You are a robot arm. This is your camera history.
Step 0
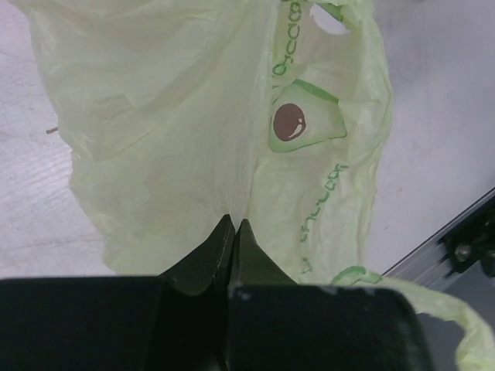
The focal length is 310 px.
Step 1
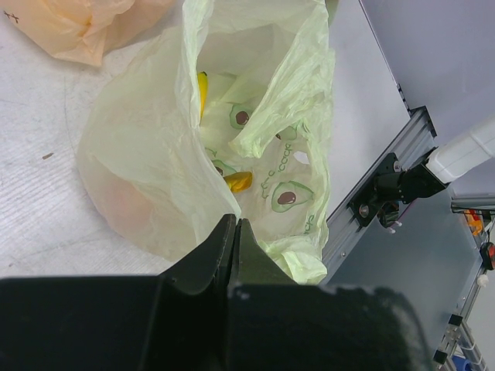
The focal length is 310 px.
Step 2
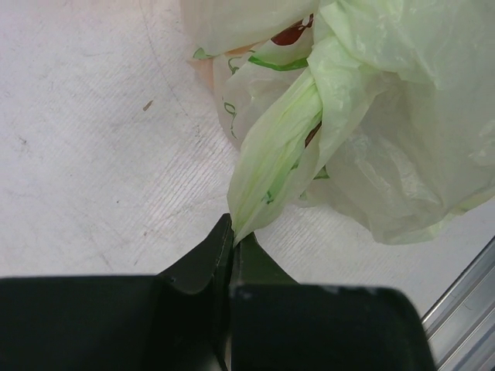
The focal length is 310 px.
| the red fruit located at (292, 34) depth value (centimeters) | 15.3 |
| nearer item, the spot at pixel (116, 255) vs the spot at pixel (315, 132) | spot at pixel (315, 132) |
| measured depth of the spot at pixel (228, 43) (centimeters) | 18.3 |
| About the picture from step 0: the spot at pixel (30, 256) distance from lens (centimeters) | 28.0 |
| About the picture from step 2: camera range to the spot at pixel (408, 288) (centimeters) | 30.6 |
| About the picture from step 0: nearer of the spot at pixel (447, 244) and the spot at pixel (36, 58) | spot at pixel (36, 58) |
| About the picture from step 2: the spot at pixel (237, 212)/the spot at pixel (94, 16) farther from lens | spot at pixel (94, 16) |
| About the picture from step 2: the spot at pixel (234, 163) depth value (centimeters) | 29.5 |
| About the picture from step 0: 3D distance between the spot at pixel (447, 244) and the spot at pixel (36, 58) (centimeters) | 55.9 |
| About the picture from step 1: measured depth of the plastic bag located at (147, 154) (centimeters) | 23.0 |
